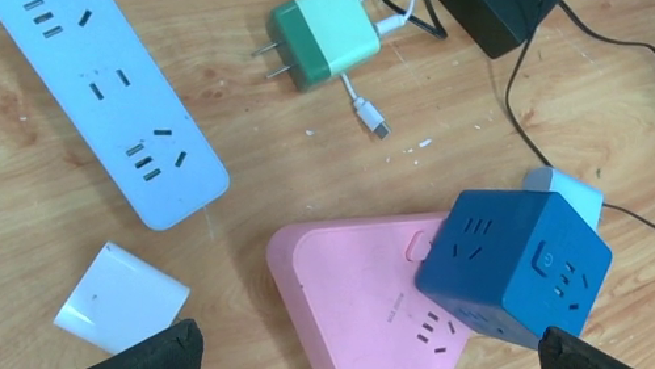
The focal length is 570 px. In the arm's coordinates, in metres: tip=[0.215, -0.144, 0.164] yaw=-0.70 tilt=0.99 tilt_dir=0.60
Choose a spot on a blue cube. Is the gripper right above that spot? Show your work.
Blue cube: pixel (516, 265)
Spot straight below the gripper: (256, 310)
Error right in the image ~ 0.090 m
Error up in the image ~ 0.022 m
Image right, in the arm's axes = (cos(yaw), sin(yaw)) = (cos(-0.70), sin(-0.70)) = (0.765, -0.644)
Image up, in the arm's axes = (-sin(yaw), cos(yaw)) = (0.644, 0.765)
Move = error right * image right + error up * image up = 0.090 * (0.765, -0.644) + 0.022 * (0.644, 0.765) = (0.083, -0.041) m
Goal = tip + move = (0.215, -0.144) + (0.083, -0.041) = (0.298, -0.185) m
Distance to move = sqrt(0.083**2 + (-0.041)**2) = 0.093 m
Lined up (within 0.02 m)? 0.093 >= 0.02, so no
